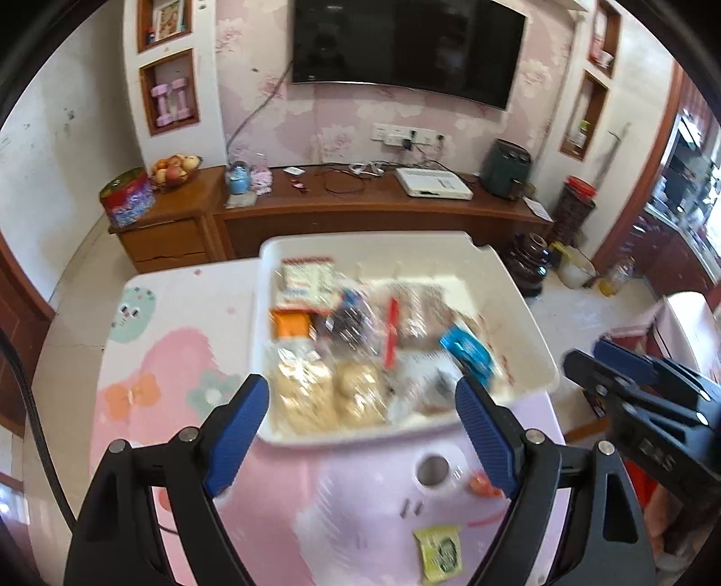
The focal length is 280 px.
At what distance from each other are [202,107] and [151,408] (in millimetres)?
1248

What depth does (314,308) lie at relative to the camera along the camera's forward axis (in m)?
0.327

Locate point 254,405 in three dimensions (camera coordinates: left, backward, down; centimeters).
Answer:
(4.2, -10.1, 4.0)

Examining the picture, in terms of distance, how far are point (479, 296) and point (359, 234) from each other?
204mm

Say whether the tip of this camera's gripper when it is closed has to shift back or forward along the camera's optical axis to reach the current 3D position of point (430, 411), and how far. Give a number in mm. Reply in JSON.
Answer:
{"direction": "forward", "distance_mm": 131}

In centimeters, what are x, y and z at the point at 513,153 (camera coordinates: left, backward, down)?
(-80.3, -111.0, -78.8)

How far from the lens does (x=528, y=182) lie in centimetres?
135.4

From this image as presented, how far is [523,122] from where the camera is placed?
1.145 meters

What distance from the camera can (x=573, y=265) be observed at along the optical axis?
134.9cm

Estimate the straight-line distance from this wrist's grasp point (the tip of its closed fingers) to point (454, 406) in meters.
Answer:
0.182

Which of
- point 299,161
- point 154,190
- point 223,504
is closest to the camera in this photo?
point 223,504

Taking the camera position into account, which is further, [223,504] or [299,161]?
[299,161]

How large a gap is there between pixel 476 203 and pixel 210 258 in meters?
1.269

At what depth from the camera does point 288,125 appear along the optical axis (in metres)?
1.116

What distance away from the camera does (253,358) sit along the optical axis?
0.779 ft

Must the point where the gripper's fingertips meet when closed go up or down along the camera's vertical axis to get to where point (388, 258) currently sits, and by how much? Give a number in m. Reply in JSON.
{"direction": "up", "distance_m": 0.102}

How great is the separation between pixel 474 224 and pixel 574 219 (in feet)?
2.408

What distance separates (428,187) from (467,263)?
905 millimetres

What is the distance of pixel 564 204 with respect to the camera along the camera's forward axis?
124.5cm

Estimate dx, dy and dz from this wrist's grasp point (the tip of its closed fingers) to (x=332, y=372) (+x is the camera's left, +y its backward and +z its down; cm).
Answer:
(2.7, -15.4, 3.5)

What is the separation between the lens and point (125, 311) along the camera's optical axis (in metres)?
0.352

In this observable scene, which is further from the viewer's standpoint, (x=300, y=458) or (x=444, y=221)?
(x=444, y=221)

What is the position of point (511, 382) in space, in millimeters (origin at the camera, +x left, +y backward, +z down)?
(-203, -319, 101)

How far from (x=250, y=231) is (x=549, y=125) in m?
1.819

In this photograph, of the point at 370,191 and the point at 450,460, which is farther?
the point at 370,191

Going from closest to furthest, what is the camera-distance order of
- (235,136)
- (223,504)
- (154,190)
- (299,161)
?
(223,504) < (154,190) < (235,136) < (299,161)

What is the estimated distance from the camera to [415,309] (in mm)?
338
